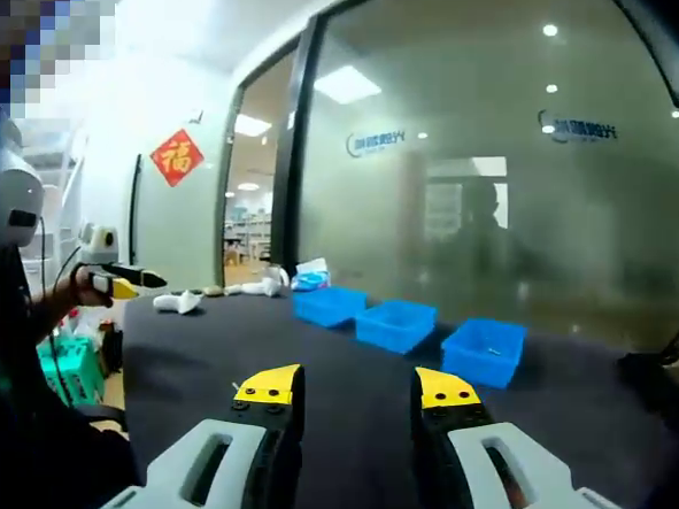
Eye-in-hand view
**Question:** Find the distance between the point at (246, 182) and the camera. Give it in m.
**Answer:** Around 1.629 metres.

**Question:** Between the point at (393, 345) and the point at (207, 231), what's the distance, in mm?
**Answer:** Around 1716 millimetres.

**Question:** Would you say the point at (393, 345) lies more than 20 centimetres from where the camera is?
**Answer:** Yes.

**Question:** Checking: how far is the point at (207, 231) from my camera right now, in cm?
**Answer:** Around 166.8 centimetres.

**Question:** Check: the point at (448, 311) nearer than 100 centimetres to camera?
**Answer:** Yes.

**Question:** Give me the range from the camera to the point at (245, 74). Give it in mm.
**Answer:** Around 1514 millimetres.

